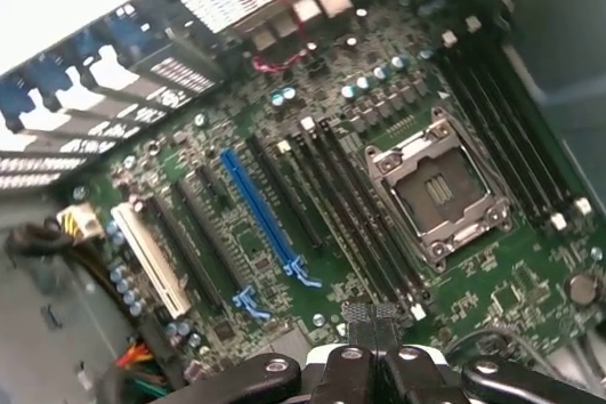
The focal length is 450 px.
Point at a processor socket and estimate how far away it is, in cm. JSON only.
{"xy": [434, 179], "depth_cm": 32.2}
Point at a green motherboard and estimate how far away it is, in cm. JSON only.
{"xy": [390, 168], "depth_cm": 31.7}
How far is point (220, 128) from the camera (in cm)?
32.2
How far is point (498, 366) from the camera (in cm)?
9.1
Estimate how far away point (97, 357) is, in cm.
27.4
